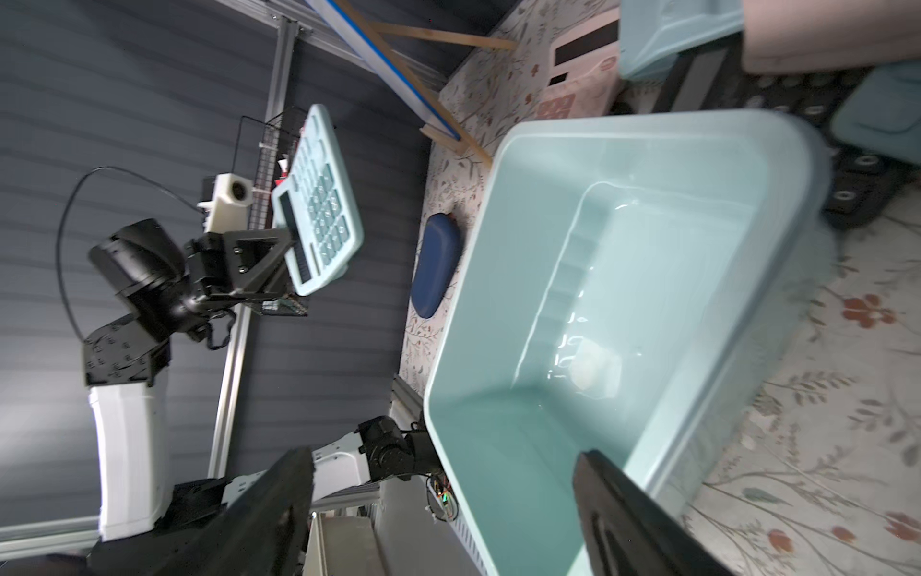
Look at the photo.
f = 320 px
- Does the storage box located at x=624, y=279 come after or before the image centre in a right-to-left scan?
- Before
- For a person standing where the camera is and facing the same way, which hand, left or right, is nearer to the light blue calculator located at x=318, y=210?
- Left
